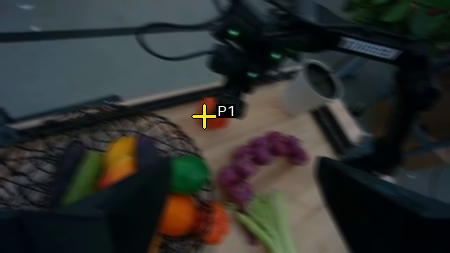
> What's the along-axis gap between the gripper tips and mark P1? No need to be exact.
about 42 cm
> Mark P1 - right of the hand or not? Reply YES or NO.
NO
